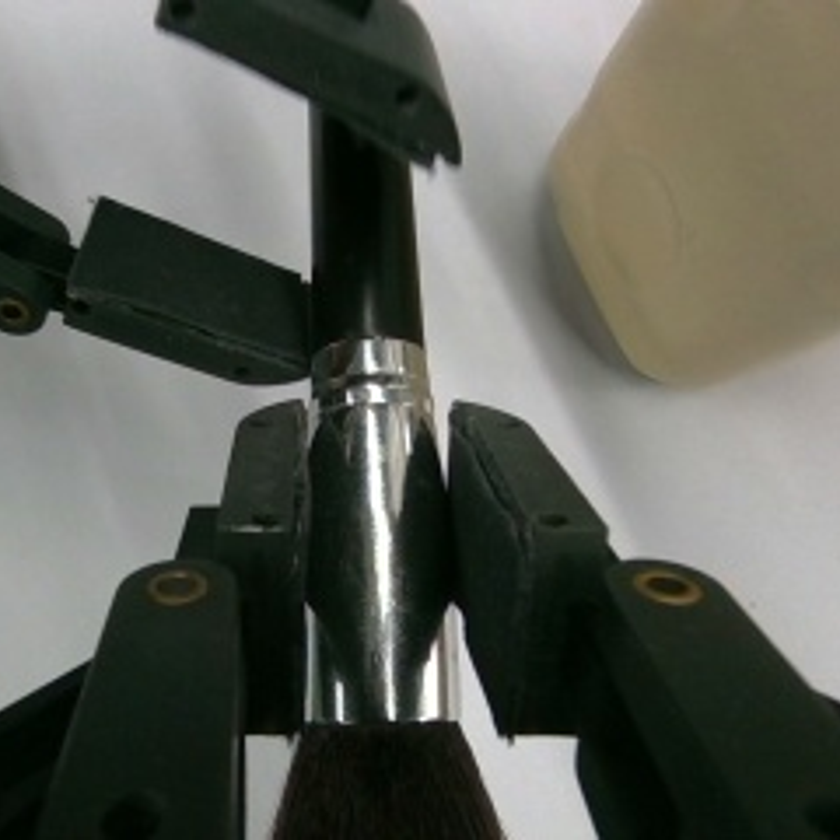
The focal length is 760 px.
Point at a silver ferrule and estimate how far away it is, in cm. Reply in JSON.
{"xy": [379, 579], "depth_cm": 8.2}
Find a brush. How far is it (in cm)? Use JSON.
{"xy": [383, 775], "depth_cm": 7.1}
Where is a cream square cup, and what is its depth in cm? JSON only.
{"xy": [803, 176], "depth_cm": 12.7}
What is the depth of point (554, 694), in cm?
7.3
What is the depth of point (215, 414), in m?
0.20
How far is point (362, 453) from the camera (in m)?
0.09
